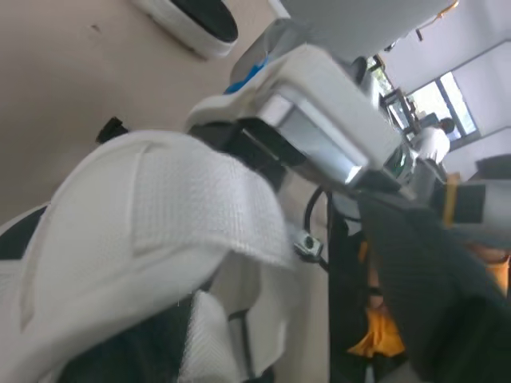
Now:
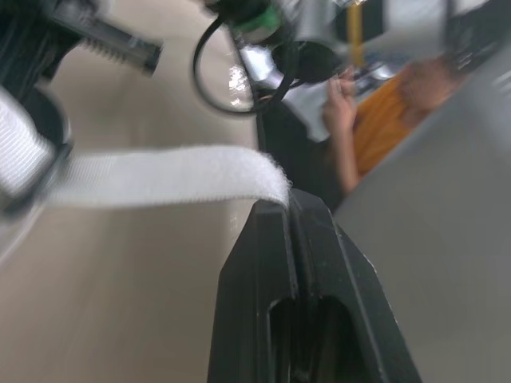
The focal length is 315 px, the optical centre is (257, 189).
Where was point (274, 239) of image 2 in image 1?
on the gripper
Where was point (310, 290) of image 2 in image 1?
on the gripper
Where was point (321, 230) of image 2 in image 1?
on the gripper
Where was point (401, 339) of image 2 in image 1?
on the gripper
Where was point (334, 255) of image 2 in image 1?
on the gripper
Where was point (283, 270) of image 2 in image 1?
on the gripper
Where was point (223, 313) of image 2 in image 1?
on the gripper
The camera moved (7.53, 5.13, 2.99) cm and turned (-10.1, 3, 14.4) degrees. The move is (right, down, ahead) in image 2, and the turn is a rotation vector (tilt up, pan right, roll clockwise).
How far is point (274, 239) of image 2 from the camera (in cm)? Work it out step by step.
Match in image 1: it moves with the camera, so can't triangulate
Estimated depth ≈ 6.6 cm
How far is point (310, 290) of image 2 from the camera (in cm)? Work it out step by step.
Match in image 1: it moves with the camera, so can't triangulate
Estimated depth ≈ 5.7 cm
